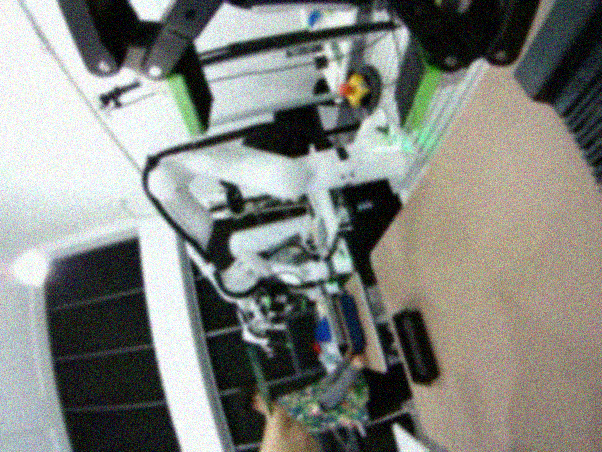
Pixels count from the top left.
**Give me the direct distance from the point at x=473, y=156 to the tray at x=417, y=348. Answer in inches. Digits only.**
20.6

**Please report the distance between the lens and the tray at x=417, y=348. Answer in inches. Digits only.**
29.2

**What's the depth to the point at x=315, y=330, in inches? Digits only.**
177.8

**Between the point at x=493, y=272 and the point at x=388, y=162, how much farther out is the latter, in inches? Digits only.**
19.3

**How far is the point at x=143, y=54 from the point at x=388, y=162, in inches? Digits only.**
33.8

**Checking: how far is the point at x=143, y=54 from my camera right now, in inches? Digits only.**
3.8

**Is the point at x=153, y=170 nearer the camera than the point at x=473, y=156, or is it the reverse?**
point at x=473, y=156

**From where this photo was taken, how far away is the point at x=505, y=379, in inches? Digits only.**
15.9

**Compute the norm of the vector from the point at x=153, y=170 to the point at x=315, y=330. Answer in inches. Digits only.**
160.0

